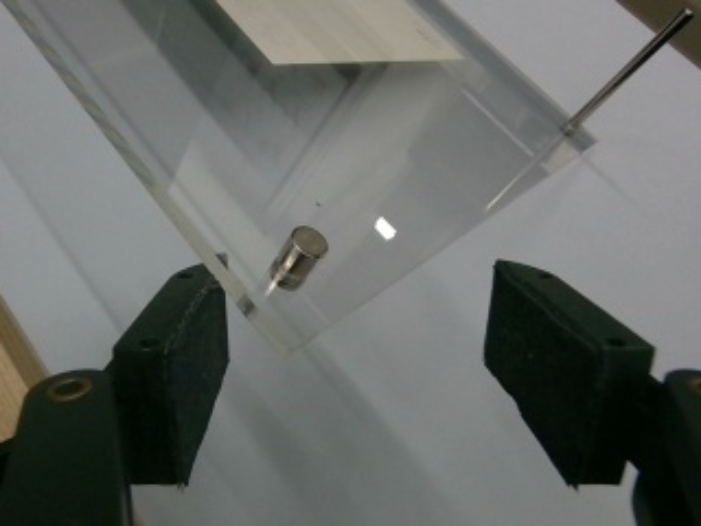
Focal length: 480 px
<question>Tell me the distance from the camera to the point at x=513, y=123. Measure in mm. No need to be exact.</question>
<answer>247</answer>
<question>Which is the more distant of the point at x=351, y=215 and the point at x=62, y=279?</question>
<answer>point at x=351, y=215</answer>
<question>Which is nearer to the camera, would you say: the point at x=469, y=97 or the point at x=9, y=213?</question>
<answer>point at x=9, y=213</answer>
<question>Guess how far the point at x=290, y=193 is from the lens. Measure in mm. No need to be exact.</question>
<answer>167</answer>
<question>what is distance between the point at x=62, y=279 and the point at x=290, y=193
Measure in mm. No need to be exact.</question>
<answer>78</answer>
